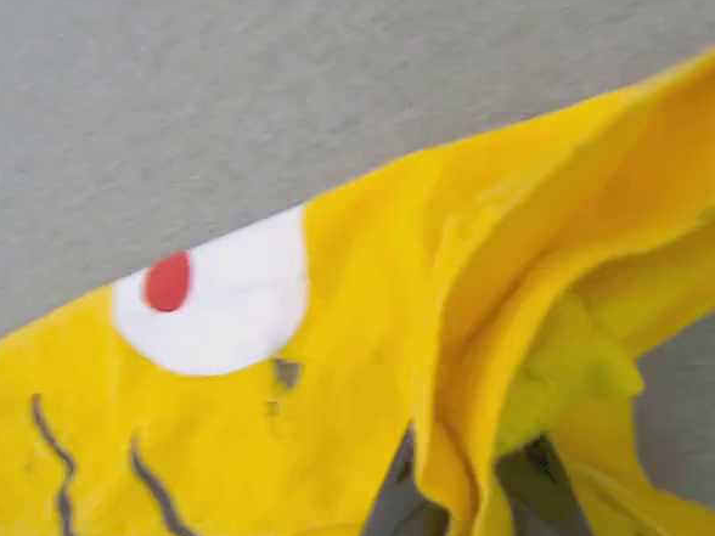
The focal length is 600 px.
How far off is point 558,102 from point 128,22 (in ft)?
0.686

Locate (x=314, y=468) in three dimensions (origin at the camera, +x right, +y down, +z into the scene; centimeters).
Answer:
(-1.2, 5.6, 16.7)

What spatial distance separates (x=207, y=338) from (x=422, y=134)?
8.8 centimetres

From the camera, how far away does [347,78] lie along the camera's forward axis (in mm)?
203

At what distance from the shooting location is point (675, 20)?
5.64 inches

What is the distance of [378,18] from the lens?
0.659ft

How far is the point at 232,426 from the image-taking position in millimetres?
181

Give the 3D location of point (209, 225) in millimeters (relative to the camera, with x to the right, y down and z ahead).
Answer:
(-51, -14, 228)

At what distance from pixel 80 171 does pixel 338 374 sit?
17.6 cm

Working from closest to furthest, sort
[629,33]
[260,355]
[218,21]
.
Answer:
[629,33], [260,355], [218,21]

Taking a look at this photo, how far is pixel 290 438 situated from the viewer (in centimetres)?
17.1

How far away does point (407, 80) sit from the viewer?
0.618ft

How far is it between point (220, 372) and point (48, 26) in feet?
0.776

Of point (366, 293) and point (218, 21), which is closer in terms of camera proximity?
point (366, 293)

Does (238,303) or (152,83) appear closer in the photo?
(238,303)

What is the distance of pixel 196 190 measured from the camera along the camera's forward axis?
237mm

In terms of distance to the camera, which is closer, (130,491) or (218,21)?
(130,491)

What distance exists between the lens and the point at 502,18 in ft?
0.568

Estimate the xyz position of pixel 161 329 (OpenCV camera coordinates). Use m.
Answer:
(-0.060, 0.020, 0.199)

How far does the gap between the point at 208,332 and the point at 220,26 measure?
0.127 meters

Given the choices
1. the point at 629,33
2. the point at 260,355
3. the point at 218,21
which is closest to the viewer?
the point at 629,33

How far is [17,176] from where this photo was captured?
12.34 inches

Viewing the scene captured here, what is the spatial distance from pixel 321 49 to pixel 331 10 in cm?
1.4
